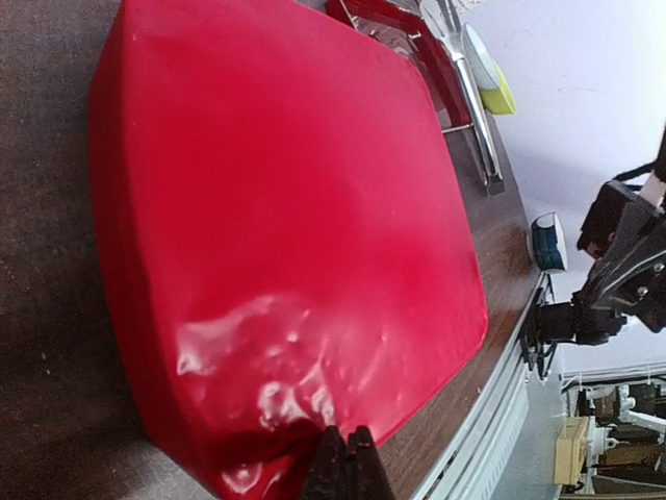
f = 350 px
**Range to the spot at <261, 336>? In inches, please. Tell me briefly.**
From where the picture was taken, the spot at <261, 336> is about 3.4 in away.

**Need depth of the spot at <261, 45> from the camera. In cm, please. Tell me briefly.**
Seen from the camera, the spot at <261, 45> lies at a depth of 10.5 cm.

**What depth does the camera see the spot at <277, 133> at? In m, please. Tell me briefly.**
From where the picture was taken, the spot at <277, 133> is about 0.103 m away.

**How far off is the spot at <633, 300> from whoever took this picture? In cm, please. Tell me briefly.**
The camera is separated from the spot at <633, 300> by 17.3 cm.

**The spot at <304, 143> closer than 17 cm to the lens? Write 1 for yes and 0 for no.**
1

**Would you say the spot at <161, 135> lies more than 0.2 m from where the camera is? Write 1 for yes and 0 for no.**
0

